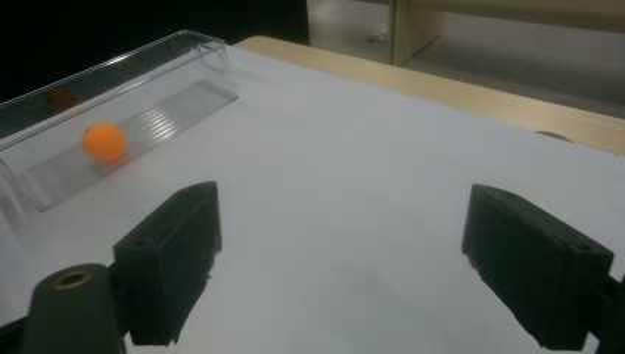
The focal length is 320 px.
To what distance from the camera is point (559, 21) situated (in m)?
1.250

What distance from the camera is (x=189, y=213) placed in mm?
77

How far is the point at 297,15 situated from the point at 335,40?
35.18 inches

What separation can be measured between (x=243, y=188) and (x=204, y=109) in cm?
14.8

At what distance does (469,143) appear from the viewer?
318mm

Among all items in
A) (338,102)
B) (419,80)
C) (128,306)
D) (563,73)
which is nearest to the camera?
(128,306)

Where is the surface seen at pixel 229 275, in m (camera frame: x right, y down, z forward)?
(-0.062, 0.074, 0.241)

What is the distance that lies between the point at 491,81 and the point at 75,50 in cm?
178.0

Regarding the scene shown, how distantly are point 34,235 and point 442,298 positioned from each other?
35.0 cm

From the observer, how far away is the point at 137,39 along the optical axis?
1.052m

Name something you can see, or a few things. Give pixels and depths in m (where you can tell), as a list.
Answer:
- ball [102, 142]: 0.330 m
- tray [184, 50]

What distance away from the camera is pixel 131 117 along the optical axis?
338mm

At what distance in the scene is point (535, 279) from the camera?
7.2 cm

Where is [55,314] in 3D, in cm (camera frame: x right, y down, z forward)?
(-4.1, 2.2, 5.1)

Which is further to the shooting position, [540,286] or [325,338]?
[325,338]

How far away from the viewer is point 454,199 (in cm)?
27.0

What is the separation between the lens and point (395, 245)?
0.245 meters
